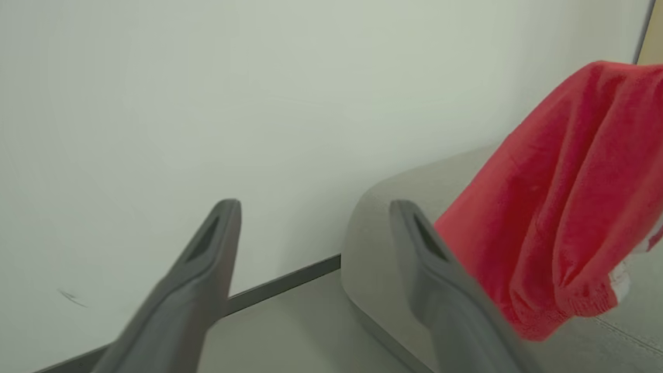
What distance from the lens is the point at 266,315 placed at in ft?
2.92

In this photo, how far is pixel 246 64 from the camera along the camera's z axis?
0.69m

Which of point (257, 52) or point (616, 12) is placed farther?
point (616, 12)

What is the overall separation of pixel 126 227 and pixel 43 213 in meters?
0.13

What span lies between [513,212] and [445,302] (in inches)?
10.37

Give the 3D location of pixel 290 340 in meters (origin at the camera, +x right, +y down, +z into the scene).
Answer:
(-0.090, 0.339, 0.824)

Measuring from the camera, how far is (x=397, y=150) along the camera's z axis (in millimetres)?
984

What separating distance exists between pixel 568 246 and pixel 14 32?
27.60 inches

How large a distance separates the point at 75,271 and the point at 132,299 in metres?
0.12

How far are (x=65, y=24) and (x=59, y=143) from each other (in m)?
0.18

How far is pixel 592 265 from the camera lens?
0.831 feet

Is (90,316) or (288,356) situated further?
(288,356)

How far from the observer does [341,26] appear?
76.8cm

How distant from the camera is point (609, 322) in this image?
41.7 cm

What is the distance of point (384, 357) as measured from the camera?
792mm

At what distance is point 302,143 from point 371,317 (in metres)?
0.39

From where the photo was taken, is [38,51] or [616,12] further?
[616,12]

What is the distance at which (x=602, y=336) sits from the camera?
0.41 meters

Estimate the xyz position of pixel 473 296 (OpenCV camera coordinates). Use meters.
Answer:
(0.027, 0.021, 0.073)

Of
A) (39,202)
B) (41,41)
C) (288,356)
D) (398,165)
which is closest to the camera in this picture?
(41,41)

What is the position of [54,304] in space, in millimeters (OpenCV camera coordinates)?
(-491, 210, 645)

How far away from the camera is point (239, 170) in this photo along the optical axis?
0.76m

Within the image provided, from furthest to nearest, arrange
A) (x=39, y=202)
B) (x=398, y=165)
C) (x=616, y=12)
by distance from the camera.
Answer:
(x=616, y=12) → (x=398, y=165) → (x=39, y=202)
